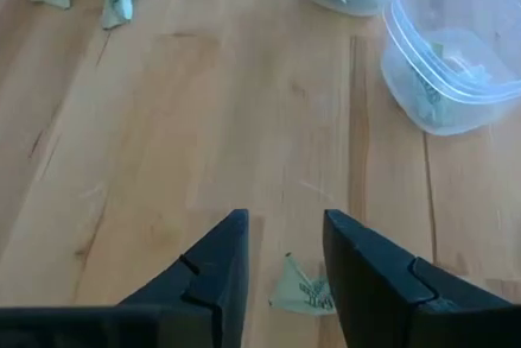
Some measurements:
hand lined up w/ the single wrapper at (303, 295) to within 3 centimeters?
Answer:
No.
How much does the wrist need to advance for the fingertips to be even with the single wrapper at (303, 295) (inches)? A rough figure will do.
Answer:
It's 2 inches.
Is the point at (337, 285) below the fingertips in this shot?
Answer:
Yes.
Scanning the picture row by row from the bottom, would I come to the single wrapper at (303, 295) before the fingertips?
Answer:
Yes.
